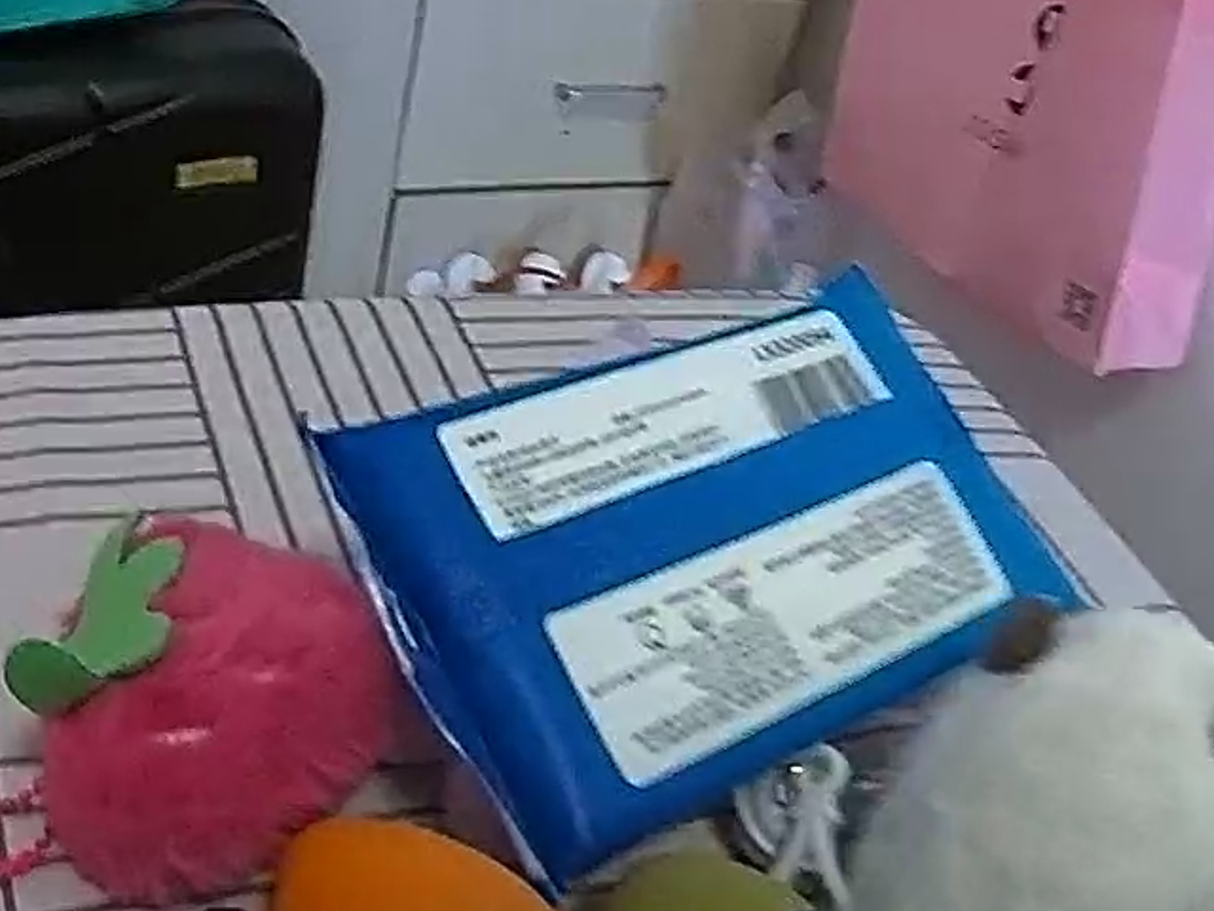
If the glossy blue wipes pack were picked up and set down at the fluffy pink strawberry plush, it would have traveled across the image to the left.
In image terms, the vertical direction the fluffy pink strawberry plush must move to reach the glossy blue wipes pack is up.
